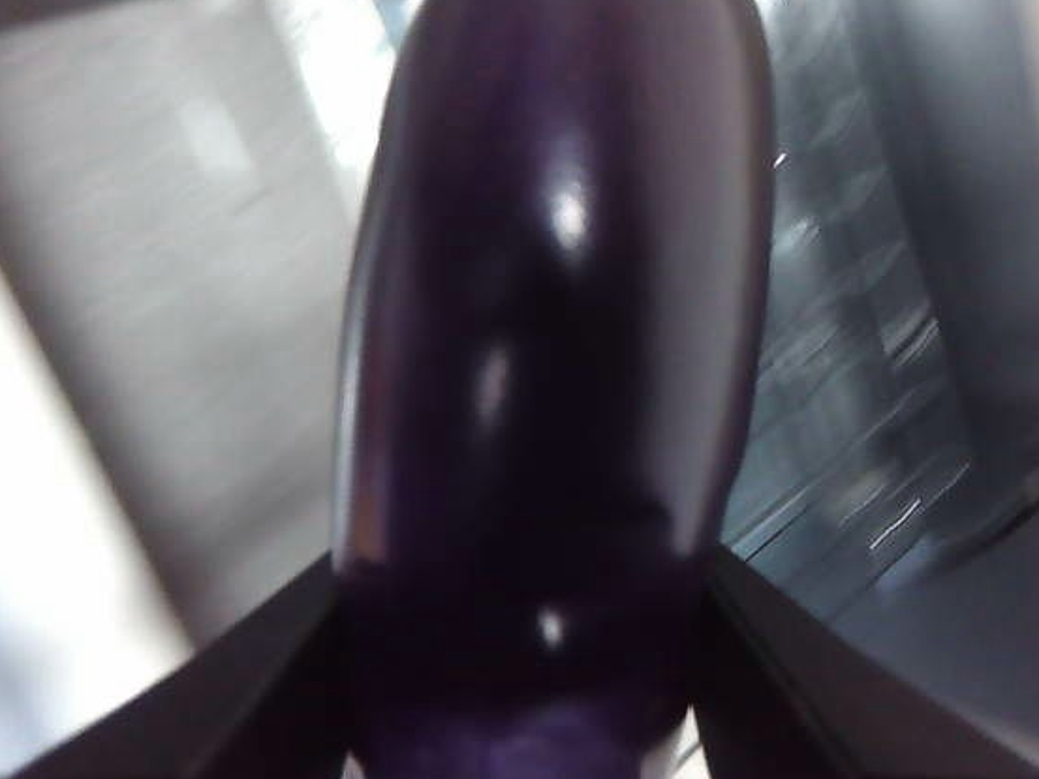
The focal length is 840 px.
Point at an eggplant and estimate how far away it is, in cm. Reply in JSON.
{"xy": [562, 265], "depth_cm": 7.6}
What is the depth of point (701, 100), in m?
0.08
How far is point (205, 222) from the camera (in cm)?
23.5
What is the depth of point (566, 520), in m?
0.08
